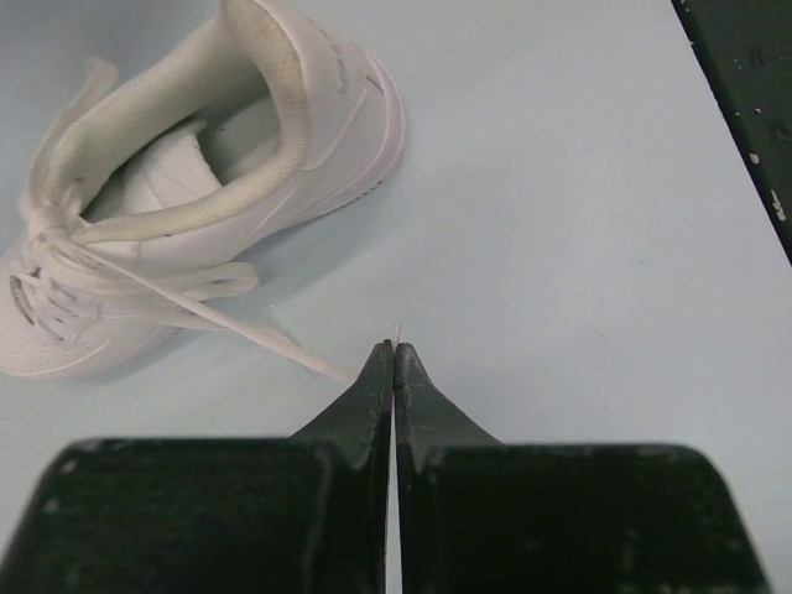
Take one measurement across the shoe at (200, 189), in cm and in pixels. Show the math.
True size ≈ 14.1 cm
Endpoints: (27, 188), (368, 191)
Size in pixels = √((368 - 27)² + (191 - 188)²) = 341 px
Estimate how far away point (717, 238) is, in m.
0.232
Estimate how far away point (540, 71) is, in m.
0.234
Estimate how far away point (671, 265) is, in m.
0.239
